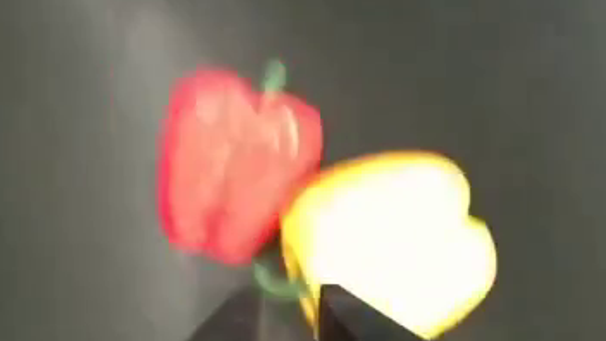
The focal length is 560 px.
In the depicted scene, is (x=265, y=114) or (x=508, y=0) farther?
(x=508, y=0)

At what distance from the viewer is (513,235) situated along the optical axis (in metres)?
0.27

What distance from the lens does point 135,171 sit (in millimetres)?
275

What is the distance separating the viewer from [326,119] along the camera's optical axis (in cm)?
27.9

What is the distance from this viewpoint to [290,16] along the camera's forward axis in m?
0.29

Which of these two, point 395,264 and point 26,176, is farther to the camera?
point 26,176

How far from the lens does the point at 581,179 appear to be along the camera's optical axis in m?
0.28

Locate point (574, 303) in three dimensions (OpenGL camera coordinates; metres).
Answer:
(0.126, -0.063, -0.267)

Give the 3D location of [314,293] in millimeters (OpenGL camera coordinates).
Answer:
(4, -46, -207)

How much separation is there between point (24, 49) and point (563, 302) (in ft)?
0.97

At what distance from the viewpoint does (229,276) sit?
26.7 centimetres

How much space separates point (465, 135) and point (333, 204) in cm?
9.4

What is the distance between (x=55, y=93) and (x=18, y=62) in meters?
0.03

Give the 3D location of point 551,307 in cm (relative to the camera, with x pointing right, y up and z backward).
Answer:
(11.6, -6.4, -26.7)

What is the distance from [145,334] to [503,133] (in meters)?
0.20

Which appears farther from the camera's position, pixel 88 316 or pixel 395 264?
pixel 88 316

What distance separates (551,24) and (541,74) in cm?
2.5

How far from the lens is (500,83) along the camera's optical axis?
28.3 centimetres

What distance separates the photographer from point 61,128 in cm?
27.8

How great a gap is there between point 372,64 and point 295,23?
0.144 feet

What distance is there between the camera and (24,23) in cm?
28.7
